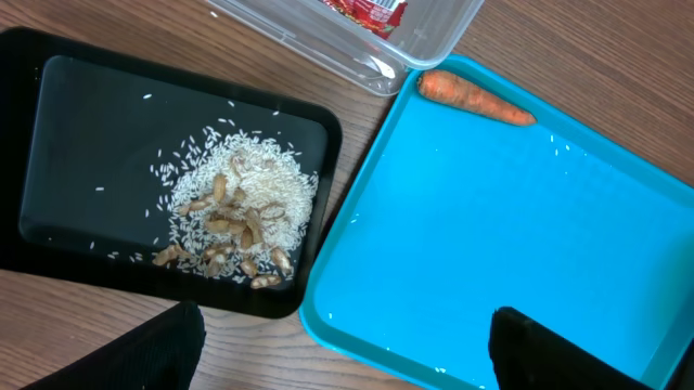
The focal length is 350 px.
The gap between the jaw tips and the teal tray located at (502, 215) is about 12.0 inches.
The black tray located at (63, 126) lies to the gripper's left.
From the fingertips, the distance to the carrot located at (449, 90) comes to 10.3 inches.
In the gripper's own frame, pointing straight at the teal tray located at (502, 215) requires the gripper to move down.
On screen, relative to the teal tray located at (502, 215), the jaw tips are lower.
